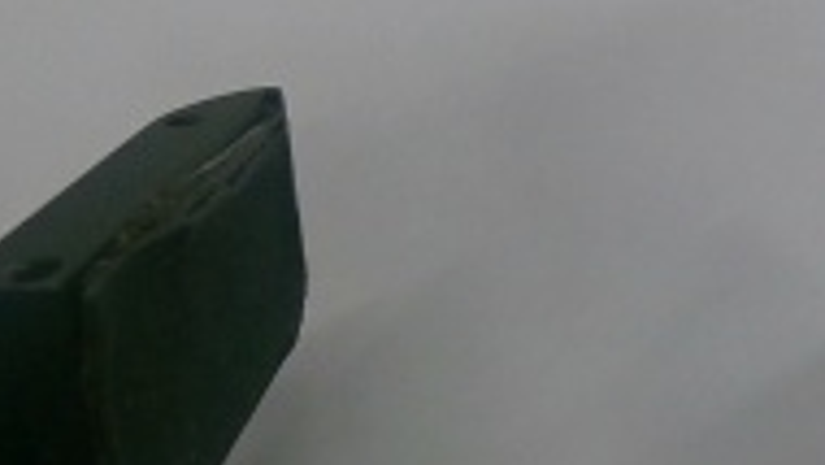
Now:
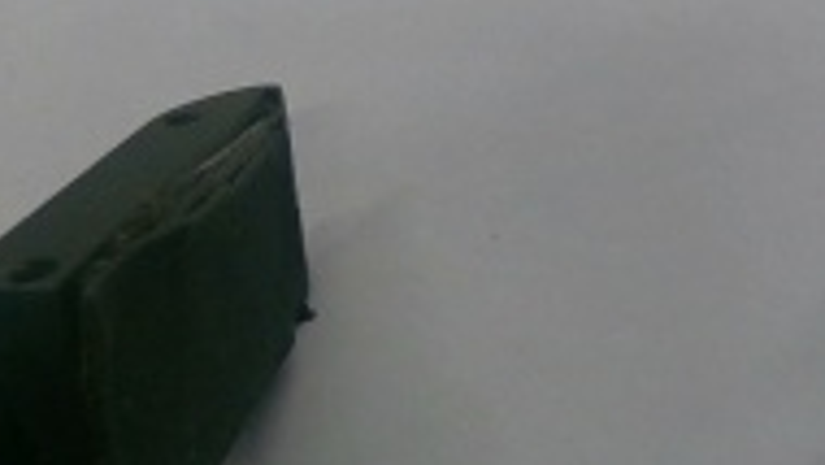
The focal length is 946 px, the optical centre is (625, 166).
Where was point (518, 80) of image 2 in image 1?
[380, 250]
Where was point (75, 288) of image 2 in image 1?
on the gripper
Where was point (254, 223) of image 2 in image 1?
on the gripper
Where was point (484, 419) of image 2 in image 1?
out of view
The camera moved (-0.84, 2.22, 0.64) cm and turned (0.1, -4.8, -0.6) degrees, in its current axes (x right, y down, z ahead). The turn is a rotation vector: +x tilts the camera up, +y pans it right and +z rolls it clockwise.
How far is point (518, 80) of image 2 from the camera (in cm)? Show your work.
Match in image 1: (380, 250)
Lens distortion: small
Corrected for the turn = (380, 250) rotated by (-0.1, 4.8, 0.6) degrees = (462, 248)
Shift in y = 248 - 80 = 168 px
Pixels from centre = 248 - 166 = 82 px
Depth = (focal length * move down - pixels from centre * move ahead) / shift = (946 * 2.22 - 82 * 0.64) / 168 = (2100.12 - 52.48) / 168 = 2047.64 / 168 = 12.2 cm
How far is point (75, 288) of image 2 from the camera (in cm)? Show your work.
Match in image 1: it moves with the camera, so can't triangulate
Estimated depth ≈ 6.1 cm
